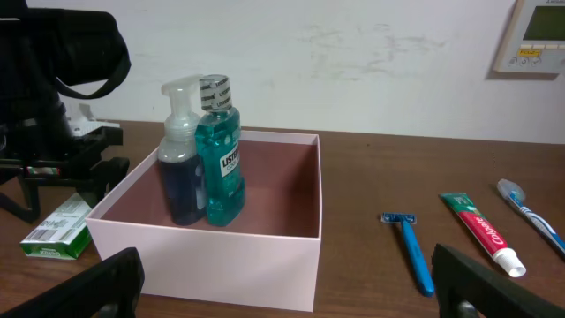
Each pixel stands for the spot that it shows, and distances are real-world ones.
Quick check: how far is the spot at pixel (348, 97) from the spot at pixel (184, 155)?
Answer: 0.390 metres.
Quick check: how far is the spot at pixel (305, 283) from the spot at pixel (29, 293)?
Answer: 0.265 metres.
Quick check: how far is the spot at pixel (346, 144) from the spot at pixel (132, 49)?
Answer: 0.478 metres.
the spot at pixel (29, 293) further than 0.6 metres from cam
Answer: No.
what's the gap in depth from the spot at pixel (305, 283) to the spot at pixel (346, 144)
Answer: 0.335 metres.
